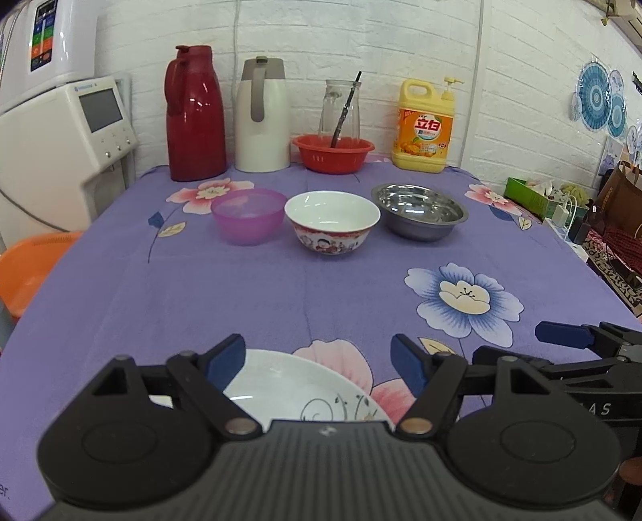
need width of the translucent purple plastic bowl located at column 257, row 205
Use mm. approximately 84 mm
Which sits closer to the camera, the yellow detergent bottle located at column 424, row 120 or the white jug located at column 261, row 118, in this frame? the white jug
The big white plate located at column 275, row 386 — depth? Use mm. approximately 174 mm
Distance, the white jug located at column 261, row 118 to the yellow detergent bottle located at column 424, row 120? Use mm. approximately 385 mm
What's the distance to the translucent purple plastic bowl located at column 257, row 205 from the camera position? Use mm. approximately 414 mm
